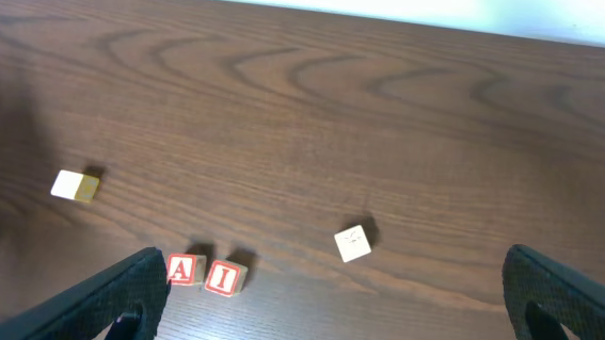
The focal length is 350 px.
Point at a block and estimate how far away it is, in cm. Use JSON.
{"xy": [350, 239], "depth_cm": 36.5}
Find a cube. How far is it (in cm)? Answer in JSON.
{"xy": [224, 281], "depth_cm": 36.0}
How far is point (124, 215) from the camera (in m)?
0.420
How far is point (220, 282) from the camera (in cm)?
36.0
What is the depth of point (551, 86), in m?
0.434
